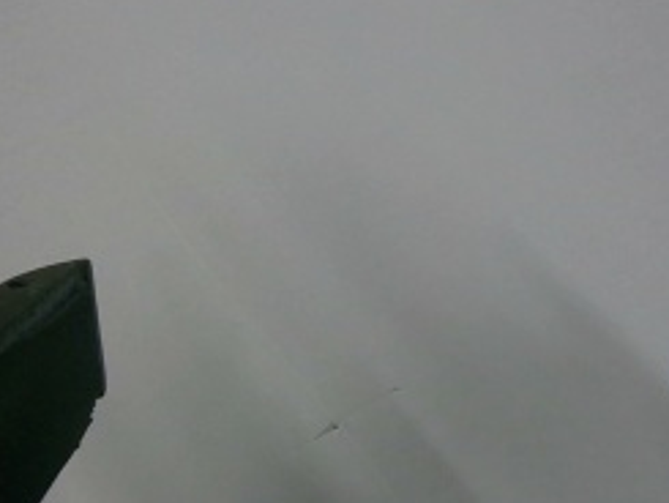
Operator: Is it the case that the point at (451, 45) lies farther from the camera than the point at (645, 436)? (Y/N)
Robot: Y
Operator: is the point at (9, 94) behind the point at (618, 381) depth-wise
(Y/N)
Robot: Y
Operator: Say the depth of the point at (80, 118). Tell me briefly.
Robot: The depth is 187 mm.
